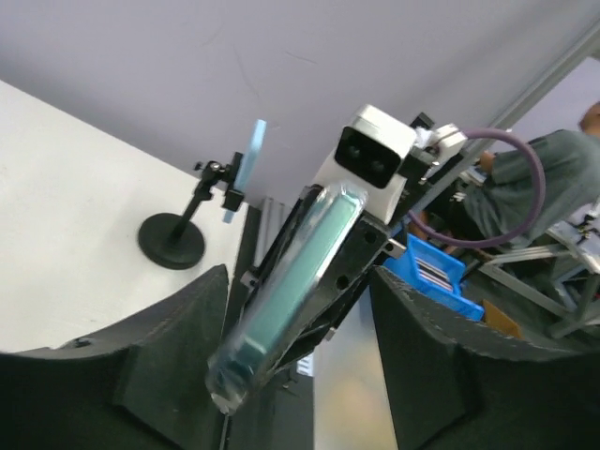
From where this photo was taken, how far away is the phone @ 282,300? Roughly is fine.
9 cm.
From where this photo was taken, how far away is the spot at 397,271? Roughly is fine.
86 cm.
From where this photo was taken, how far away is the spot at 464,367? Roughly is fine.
6 cm.
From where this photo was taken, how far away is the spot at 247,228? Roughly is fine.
76 cm.
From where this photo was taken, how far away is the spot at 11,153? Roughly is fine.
55 cm.
